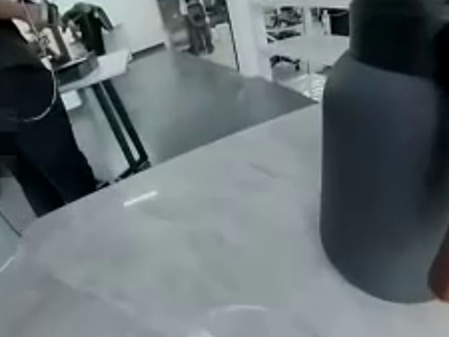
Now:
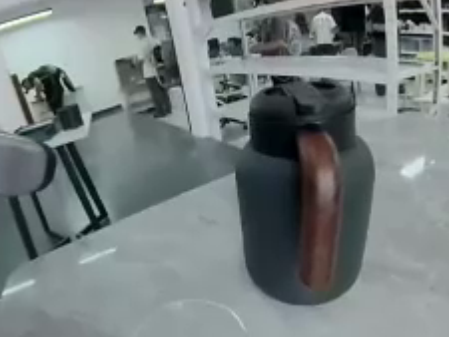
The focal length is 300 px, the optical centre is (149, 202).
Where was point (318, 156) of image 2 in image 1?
out of view
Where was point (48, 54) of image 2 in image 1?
out of view
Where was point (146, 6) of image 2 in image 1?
out of view
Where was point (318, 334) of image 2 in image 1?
out of view
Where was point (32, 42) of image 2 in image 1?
out of view
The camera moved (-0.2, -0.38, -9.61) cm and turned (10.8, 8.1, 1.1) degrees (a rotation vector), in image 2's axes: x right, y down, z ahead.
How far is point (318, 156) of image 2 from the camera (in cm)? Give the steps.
In image 1: out of view, so can't triangulate
Depth by eye ≈ 17.8 cm
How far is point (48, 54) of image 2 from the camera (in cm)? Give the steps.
In image 1: out of view, so can't triangulate
Depth by eye ≈ 498.1 cm
